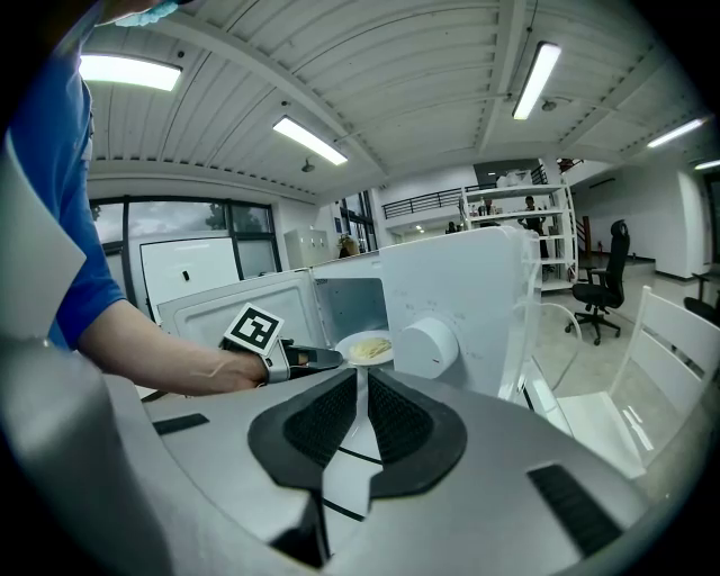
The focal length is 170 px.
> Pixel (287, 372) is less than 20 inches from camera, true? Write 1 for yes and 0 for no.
1
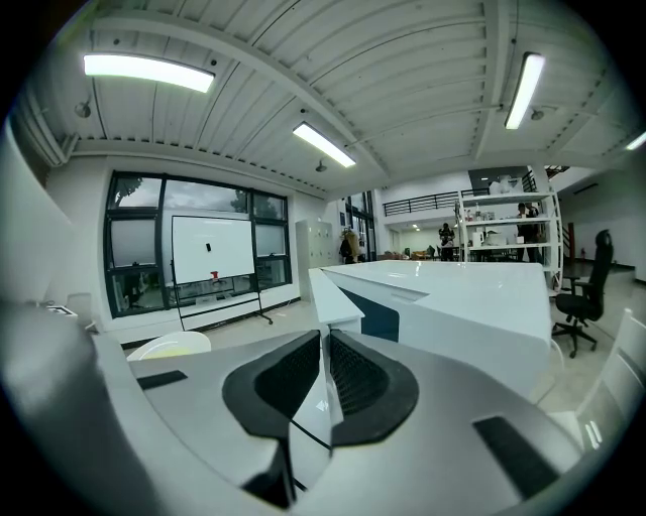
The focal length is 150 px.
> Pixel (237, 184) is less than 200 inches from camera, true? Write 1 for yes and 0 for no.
1
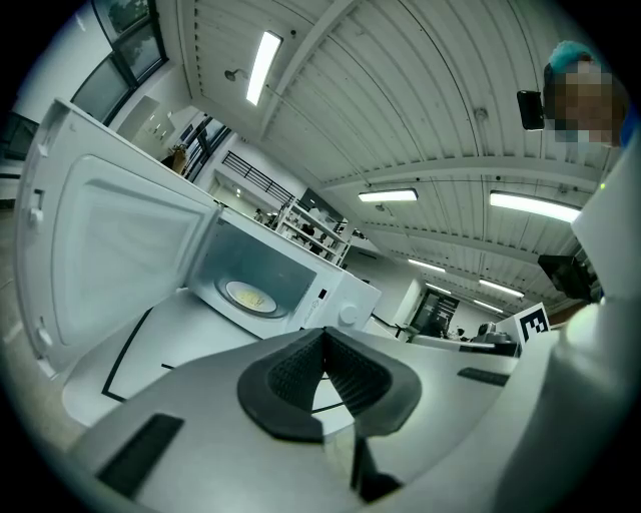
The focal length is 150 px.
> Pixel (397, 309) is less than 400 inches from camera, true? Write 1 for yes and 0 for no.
1
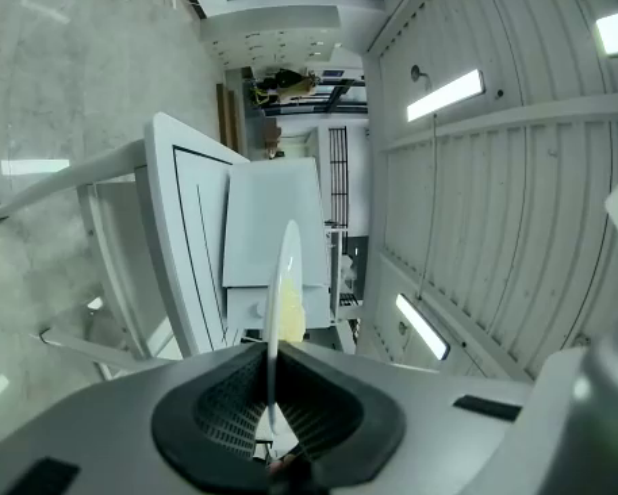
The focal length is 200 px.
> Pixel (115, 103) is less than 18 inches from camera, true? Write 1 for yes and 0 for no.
0
